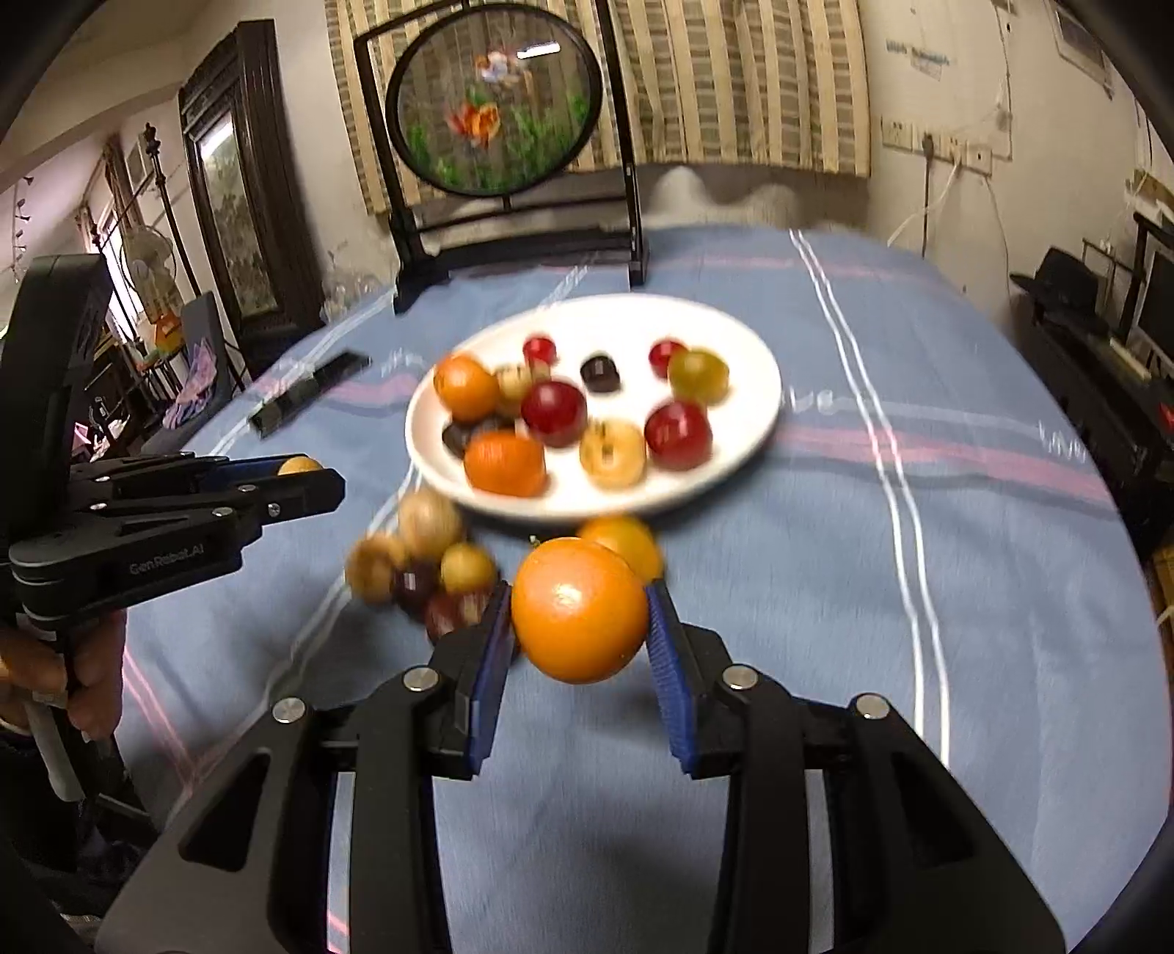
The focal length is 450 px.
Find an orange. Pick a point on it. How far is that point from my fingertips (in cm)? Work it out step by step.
Where the fingertips would meet: at (585, 603), depth ≈ 12.9 cm
Orange: at (577, 601), depth ≈ 10.0 cm
Forward = object depth - fingertip depth = 10.0 - 12.9 = -2.9 cm
Right of the fingertips ≈ -0.2 cm
Down from the fingertips ≈ -0.9 cm
Total distance = √(forward² + right² + down²) = √((-2.9)² + (-0.2)² + (-0.9)²) = 3.0 cm
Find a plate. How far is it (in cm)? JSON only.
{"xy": [621, 326], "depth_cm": 38.1}
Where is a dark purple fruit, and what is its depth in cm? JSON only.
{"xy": [417, 581], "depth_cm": 20.1}
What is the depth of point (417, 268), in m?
0.60
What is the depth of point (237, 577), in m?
0.25
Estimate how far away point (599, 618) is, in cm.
9.9
